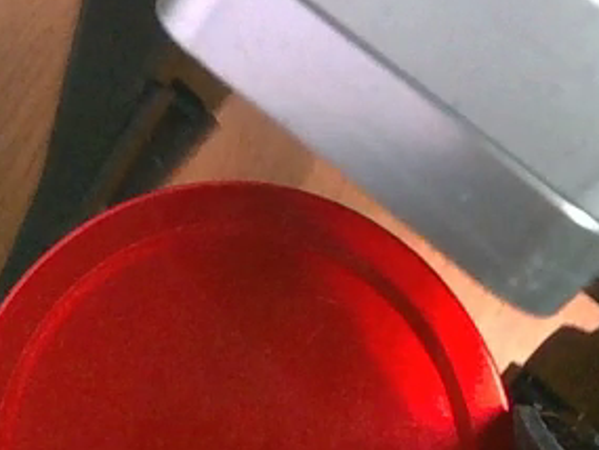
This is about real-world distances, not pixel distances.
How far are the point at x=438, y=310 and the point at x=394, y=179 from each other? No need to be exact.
2 cm

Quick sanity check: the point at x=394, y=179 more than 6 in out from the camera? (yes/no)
no

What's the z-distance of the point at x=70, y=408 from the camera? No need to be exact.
9 cm

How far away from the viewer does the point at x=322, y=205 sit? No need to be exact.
10 cm

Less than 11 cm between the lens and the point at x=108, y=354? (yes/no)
yes

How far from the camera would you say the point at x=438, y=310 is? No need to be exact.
10 cm

